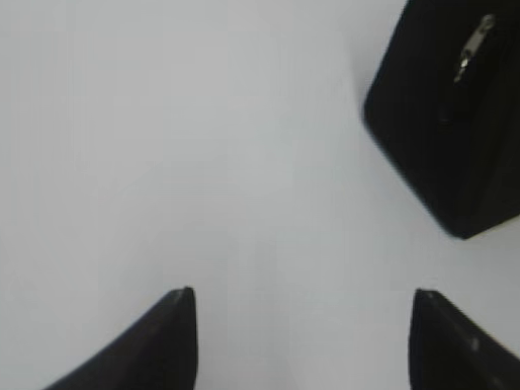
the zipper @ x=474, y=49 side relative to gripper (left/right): right
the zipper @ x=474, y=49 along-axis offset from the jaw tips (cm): 20.8
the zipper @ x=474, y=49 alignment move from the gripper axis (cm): right: 10.3, up: 5.0
